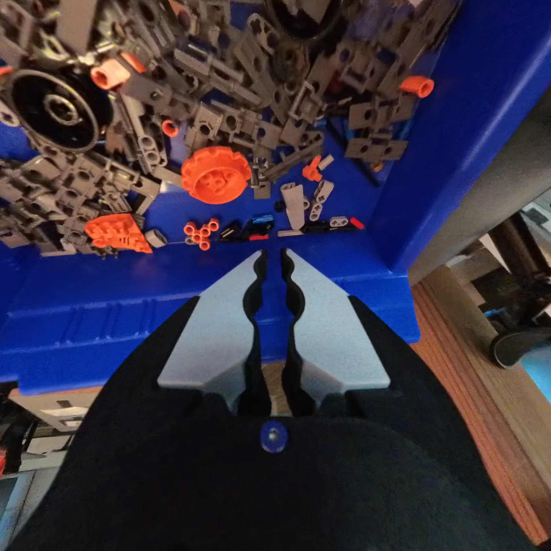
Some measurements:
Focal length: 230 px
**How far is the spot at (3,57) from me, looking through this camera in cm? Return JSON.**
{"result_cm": 9}

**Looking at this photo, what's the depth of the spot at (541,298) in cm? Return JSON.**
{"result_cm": 25}

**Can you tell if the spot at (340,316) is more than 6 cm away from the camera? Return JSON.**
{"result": true}

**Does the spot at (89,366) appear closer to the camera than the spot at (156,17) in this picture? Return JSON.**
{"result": false}

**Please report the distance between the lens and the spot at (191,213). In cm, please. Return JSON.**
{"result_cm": 17}

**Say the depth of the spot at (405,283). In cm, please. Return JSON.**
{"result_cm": 18}

